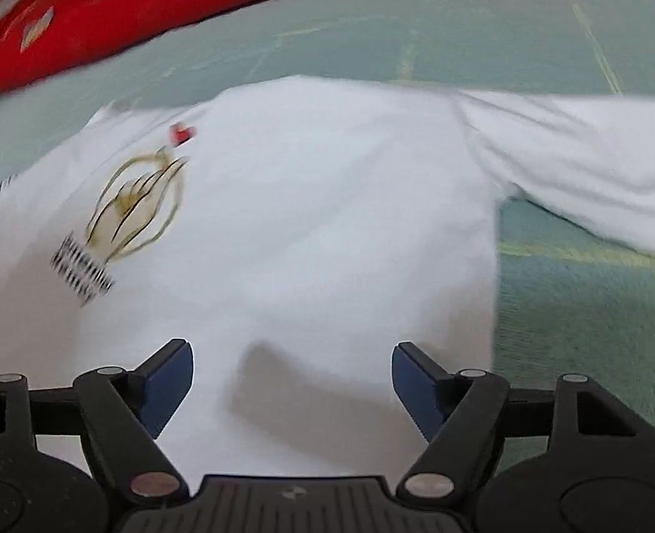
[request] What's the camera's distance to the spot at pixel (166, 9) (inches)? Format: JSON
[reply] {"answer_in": 25.3}
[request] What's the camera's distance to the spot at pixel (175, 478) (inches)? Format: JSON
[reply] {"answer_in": 2.4}
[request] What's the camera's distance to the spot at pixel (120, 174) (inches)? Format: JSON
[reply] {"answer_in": 12.2}
